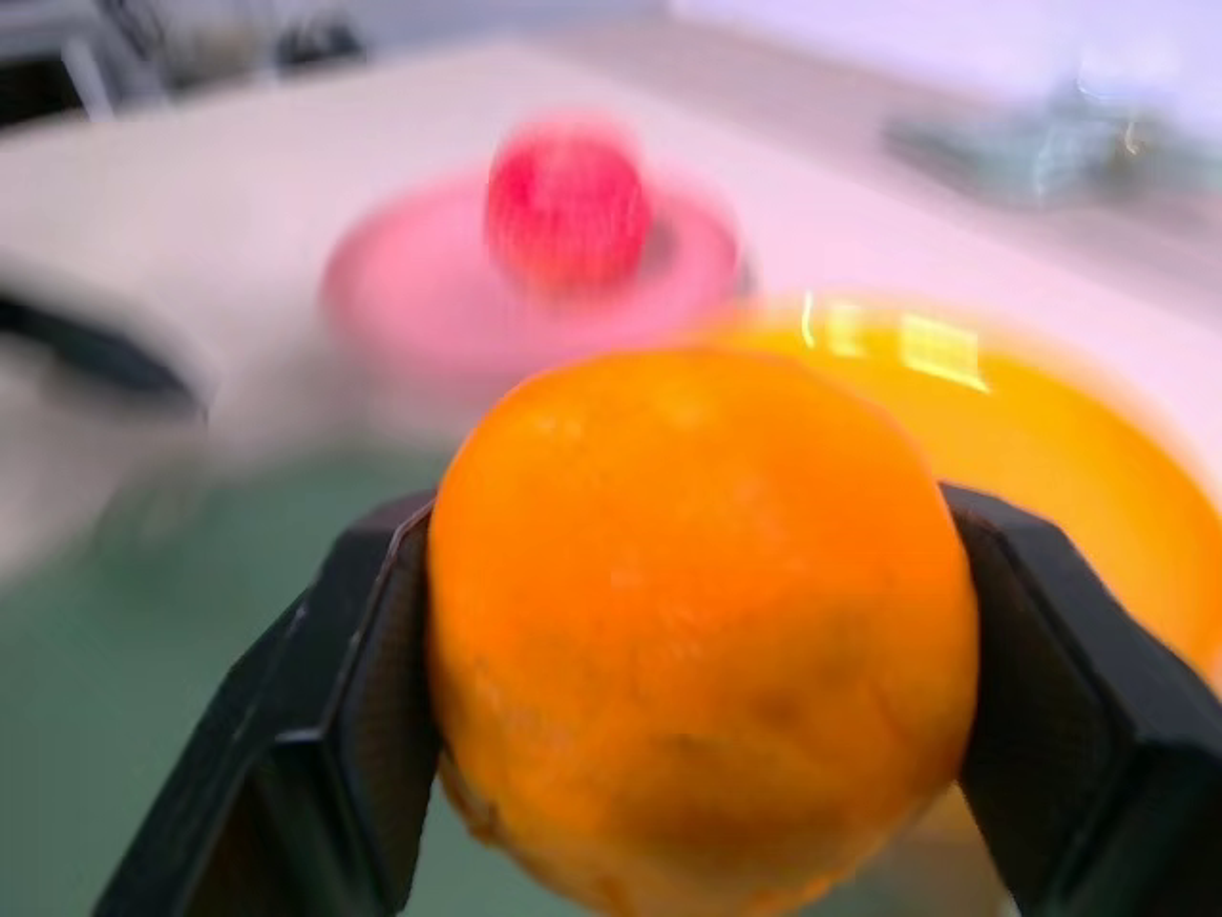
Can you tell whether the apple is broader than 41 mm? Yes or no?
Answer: yes
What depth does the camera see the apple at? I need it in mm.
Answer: ~322 mm
